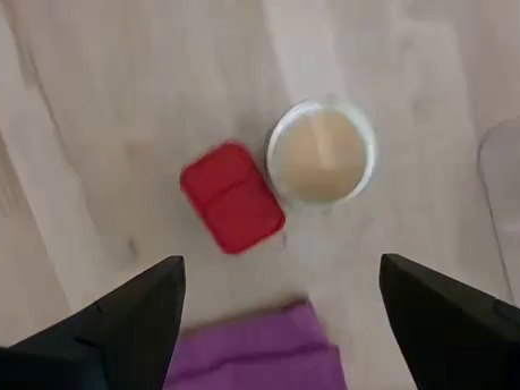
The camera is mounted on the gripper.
**Looking down the gripper's axis, how far ahead of the tips is the red blocky spice tin near <223, 183>? Measure in cm. Just the number.**
11.9

**left or right of the gripper, the red blocky spice tin near <223, 183>?**
left

